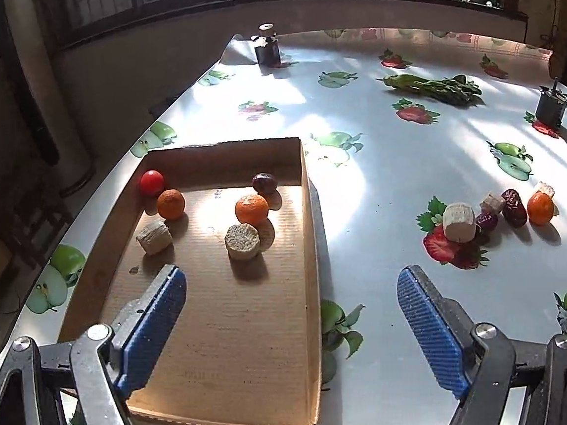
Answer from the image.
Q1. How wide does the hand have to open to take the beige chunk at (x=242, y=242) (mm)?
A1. Something like 30 millimetres.

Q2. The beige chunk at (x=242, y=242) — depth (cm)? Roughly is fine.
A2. The depth is 26 centimetres.

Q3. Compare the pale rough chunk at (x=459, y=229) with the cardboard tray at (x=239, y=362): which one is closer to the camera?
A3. I'd say the cardboard tray.

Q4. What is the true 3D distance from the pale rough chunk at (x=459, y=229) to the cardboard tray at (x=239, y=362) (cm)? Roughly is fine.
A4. My estimate is 22 centimetres.

